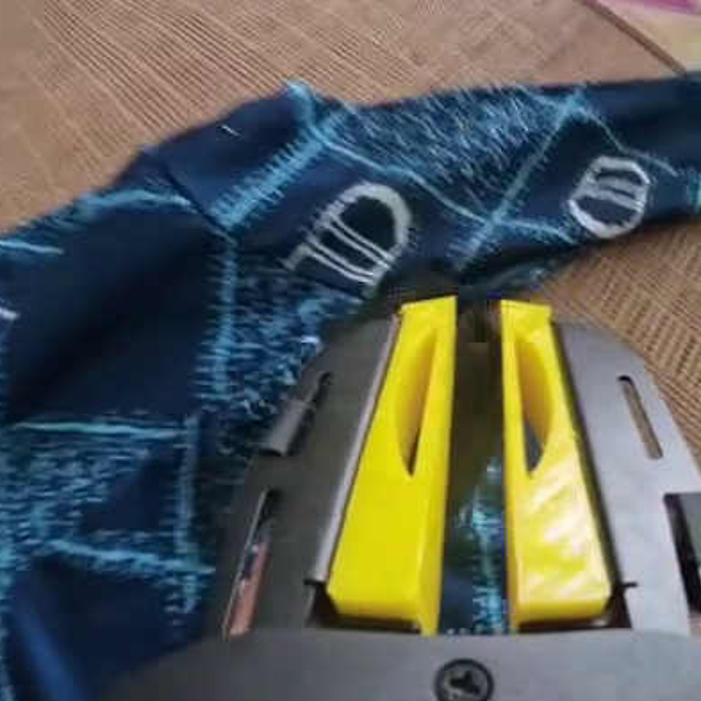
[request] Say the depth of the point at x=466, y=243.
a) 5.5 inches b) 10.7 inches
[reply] b)
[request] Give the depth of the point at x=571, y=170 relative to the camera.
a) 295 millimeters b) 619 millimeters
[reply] a)
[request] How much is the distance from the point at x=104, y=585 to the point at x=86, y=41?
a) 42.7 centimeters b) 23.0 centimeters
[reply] a)
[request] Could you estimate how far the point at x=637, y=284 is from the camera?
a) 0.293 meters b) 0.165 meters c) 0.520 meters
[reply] a)
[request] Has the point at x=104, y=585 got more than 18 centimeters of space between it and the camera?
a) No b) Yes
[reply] b)
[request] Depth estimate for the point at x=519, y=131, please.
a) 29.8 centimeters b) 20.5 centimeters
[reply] a)
